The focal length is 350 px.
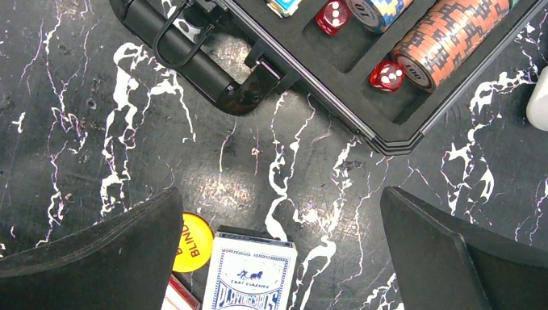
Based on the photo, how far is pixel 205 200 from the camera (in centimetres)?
28.8

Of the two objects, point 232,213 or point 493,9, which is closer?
point 493,9

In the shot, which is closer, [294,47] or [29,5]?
[294,47]

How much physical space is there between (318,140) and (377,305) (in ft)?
0.507

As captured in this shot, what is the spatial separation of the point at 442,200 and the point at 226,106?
19.7 centimetres

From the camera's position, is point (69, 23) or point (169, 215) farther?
point (69, 23)

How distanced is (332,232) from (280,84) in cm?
13.6

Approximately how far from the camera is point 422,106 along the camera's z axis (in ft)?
0.764

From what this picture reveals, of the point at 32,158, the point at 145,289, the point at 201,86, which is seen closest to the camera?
the point at 145,289

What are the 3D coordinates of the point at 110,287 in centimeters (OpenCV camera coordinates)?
(-4.1, 3.3, 9.0)

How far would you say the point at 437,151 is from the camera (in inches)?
11.33

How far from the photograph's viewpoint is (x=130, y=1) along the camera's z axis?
24.5 centimetres

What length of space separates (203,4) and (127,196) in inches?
6.37

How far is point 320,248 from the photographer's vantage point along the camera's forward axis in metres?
0.296

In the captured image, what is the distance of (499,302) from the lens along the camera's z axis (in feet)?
0.216

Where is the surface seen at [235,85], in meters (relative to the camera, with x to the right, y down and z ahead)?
(-0.028, -0.051, 0.254)

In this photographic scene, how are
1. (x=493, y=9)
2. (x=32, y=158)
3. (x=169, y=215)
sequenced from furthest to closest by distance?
(x=32, y=158) > (x=493, y=9) > (x=169, y=215)

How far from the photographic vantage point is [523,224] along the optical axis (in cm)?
29.8

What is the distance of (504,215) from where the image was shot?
11.67 inches

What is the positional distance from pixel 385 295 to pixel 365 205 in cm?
8.4

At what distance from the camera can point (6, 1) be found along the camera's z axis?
0.869ft

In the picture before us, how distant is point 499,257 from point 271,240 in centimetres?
22.9

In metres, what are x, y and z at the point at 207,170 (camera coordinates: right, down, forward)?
(-0.054, 0.013, 0.285)
